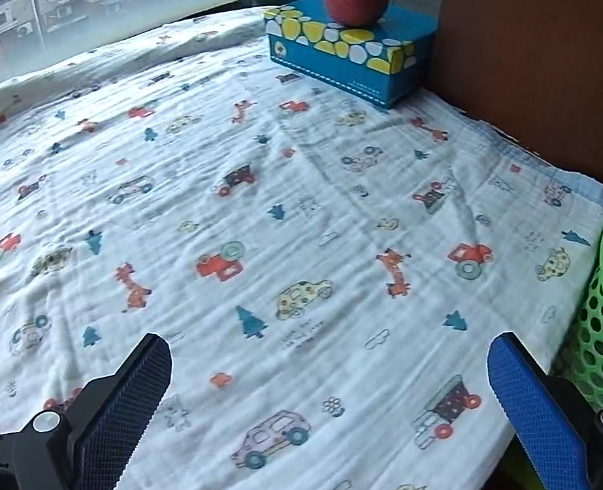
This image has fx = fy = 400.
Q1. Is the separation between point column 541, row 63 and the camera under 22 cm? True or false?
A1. false

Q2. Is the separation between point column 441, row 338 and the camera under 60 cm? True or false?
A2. true

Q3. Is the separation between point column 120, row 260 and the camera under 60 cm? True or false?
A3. true

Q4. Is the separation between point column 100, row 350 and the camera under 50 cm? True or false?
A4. true

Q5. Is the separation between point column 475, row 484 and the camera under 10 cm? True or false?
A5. false

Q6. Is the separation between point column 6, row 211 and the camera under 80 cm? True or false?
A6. true

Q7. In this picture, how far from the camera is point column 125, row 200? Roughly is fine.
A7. 38 cm

